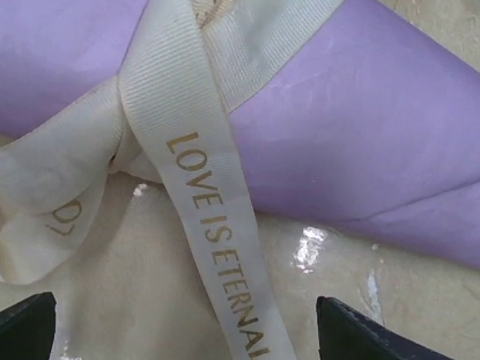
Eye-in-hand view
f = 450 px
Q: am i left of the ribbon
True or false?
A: True.
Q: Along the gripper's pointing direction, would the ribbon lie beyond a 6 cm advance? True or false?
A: False.
